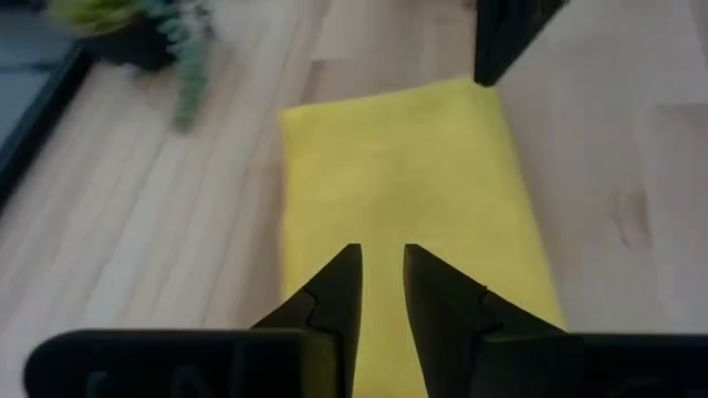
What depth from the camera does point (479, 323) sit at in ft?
0.200

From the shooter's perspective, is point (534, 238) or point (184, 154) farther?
point (184, 154)

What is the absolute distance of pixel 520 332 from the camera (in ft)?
0.190

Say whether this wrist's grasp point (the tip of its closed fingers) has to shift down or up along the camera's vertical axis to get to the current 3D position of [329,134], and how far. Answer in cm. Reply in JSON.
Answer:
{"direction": "up", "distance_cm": 6.9}

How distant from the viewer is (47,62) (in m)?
0.360

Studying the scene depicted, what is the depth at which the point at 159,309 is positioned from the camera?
0.237 meters

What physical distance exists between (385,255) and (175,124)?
223mm

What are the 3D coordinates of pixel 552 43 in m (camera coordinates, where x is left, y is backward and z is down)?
(-0.146, -0.265, -0.119)

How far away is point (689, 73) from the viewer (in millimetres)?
231

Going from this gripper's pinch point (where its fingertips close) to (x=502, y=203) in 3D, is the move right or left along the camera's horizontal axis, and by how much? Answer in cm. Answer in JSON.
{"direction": "right", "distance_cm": 7.8}

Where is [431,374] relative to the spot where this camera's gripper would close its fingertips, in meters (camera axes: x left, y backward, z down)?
(-0.007, 0.028, 0.020)

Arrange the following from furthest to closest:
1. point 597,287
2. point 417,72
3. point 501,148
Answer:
point 417,72 → point 501,148 → point 597,287

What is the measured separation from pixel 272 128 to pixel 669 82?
10.92 inches

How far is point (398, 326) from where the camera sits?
0.201m

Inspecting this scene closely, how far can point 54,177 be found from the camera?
31.2cm

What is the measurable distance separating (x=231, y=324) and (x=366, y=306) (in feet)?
0.283

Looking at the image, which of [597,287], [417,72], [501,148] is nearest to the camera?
[597,287]

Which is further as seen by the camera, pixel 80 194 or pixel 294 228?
pixel 80 194

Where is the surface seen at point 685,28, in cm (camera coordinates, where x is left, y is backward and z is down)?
(-22.8, -24.7, -12.2)

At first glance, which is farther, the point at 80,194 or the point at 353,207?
the point at 80,194

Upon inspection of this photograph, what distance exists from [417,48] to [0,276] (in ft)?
1.229

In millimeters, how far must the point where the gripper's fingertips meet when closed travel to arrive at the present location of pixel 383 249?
109

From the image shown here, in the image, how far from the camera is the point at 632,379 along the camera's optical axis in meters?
0.036

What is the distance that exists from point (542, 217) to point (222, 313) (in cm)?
20.5

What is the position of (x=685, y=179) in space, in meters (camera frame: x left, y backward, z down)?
(-0.189, -0.204, -0.013)

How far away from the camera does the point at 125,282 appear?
251 mm

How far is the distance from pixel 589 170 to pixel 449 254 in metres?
0.102
